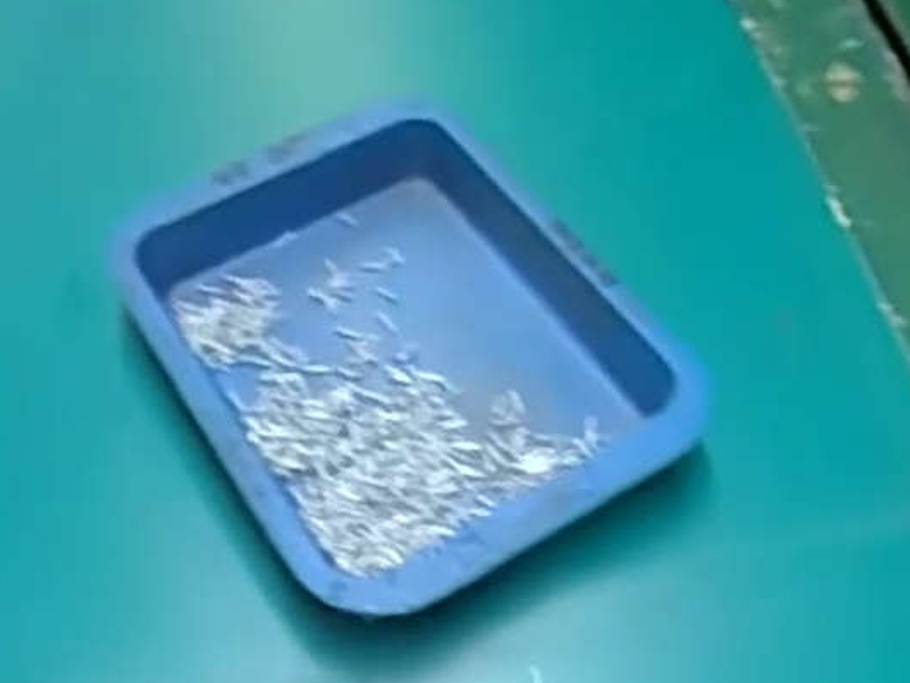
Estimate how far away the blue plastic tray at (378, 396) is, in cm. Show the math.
Endpoints: (291, 143), (536, 547)
Physical size ≈ 13.3 cm
Size in the image = sqrt((536 - 291)^2 + (547 - 143)^2) = 472 px
Focal length ≈ 1240 px
Distance from the camera = focal length * physical size / size in the image = 1240 * 13.3 / 472 = 34.9 cm
